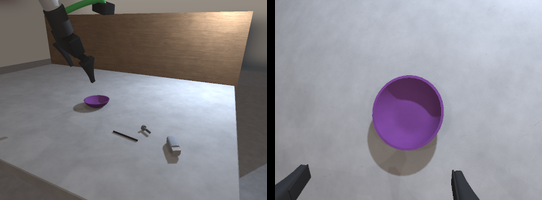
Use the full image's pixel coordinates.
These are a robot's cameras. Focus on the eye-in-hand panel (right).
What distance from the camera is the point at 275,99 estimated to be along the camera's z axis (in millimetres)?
392

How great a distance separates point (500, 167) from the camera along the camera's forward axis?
0.261 m

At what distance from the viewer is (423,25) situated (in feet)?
1.050

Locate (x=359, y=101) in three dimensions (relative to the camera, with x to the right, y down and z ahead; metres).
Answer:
(-0.067, 0.001, 0.333)

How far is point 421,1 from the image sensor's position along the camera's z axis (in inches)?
12.87

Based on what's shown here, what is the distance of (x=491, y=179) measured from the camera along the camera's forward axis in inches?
10.32

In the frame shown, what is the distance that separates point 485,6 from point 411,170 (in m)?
0.234

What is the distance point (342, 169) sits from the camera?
1.072ft

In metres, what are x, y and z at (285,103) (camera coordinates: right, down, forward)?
(-0.209, 0.003, 0.382)

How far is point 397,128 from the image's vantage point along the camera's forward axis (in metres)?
0.304

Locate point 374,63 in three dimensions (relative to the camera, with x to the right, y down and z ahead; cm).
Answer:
(-4.8, -5.1, 33.5)

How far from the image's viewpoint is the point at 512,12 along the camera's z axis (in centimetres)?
28.4

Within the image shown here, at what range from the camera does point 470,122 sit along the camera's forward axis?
0.281m
